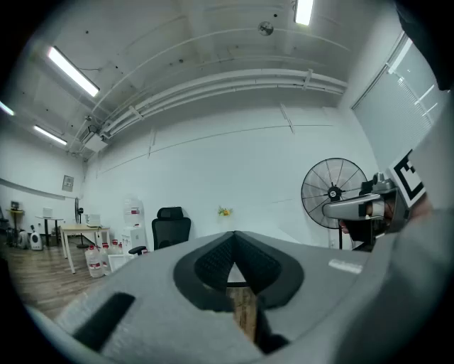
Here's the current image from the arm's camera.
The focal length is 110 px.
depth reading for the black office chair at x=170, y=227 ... 1.200 m
